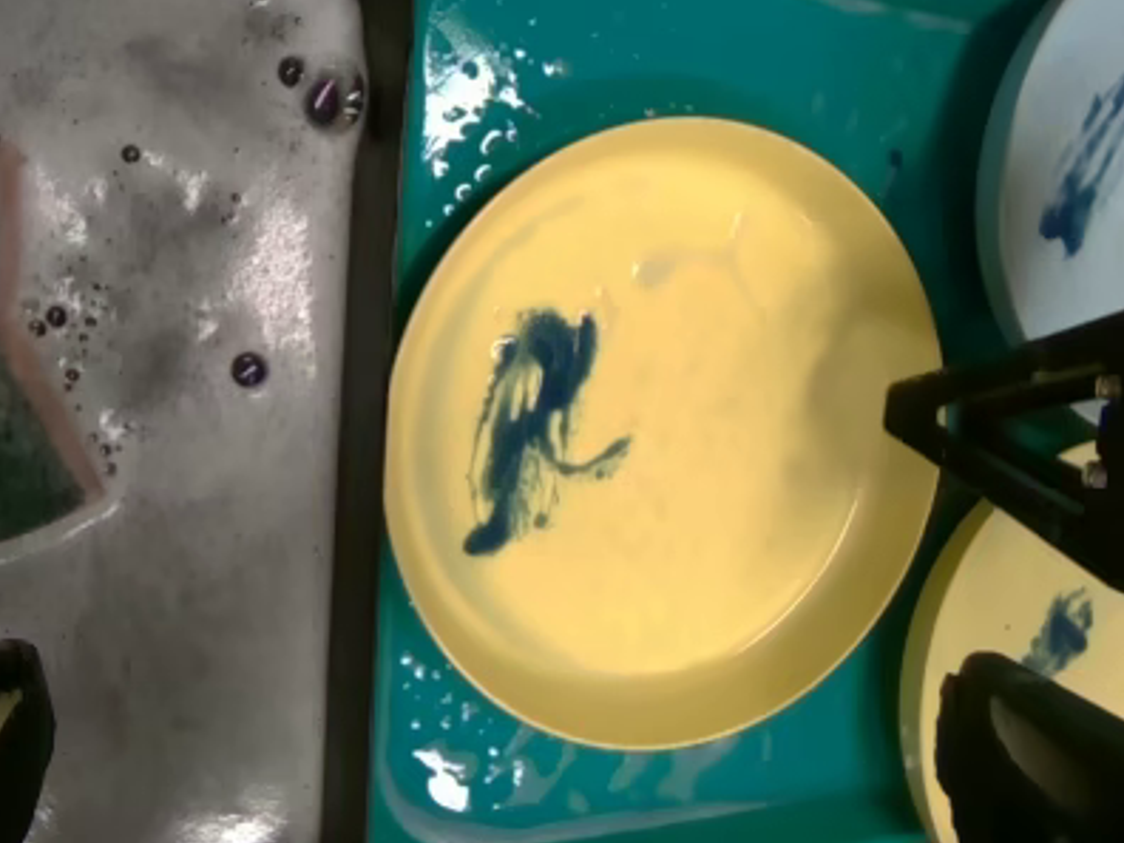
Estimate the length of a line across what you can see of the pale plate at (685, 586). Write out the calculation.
Actual span ≈ 18.9 cm
Opposite edges: (654, 748), (670, 121)
Span in the image = sqrt((670 - 654)^2 + (748 - 121)^2) = 627 px
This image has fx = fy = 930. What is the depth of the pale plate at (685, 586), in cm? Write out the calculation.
Depth = focal length * actual span / span in the image = 930 * 18.9 / 627 = 28.0 cm
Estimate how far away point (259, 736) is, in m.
0.25
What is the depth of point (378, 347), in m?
0.23
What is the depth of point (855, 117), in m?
0.30
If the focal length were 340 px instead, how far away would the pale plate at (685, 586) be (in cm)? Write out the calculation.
Depth = focal length * actual span / span in the image = 340 * 18.9 / 627 = 10.2 cm
